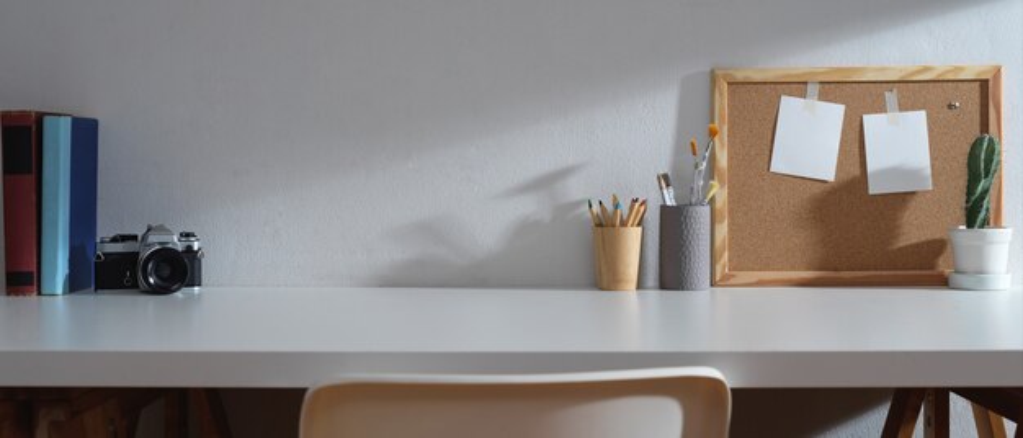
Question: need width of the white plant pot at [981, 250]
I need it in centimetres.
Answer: About 7.3 centimetres across.

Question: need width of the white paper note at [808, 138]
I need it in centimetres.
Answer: About 9.0 centimetres across.

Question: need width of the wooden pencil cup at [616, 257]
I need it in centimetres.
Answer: About 5.8 centimetres across.

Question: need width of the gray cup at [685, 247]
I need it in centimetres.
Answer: About 6.7 centimetres across.

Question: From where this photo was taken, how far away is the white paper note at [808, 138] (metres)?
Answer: 2.031 metres, roughly.

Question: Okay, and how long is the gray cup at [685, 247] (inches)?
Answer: Roughly 4.5 inches.

